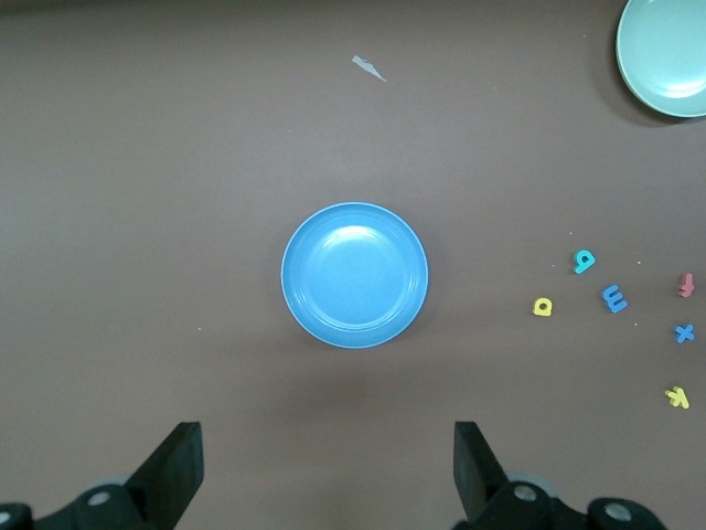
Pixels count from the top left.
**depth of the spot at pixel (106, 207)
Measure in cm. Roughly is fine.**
59 cm from the camera.

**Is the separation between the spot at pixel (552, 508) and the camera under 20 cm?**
Yes

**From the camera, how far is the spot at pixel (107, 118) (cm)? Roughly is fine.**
Estimated at 58 cm.

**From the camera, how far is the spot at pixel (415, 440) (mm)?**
Approximately 620 mm.

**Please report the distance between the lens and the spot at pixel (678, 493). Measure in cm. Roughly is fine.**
It's 63 cm away.

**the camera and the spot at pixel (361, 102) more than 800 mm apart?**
No

